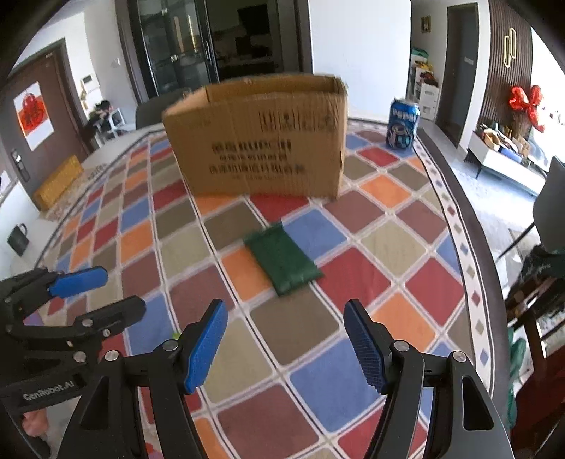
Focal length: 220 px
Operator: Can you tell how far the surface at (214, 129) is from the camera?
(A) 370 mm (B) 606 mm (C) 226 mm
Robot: C
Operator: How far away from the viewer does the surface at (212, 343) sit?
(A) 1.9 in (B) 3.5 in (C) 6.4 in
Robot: B
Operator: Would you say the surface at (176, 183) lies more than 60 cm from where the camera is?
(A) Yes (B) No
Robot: B
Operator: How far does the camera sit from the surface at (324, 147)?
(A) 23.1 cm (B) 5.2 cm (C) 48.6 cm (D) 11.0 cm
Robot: A
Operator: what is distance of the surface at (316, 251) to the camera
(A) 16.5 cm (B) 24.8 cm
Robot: B
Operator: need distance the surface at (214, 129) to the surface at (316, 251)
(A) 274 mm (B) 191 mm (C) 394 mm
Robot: B
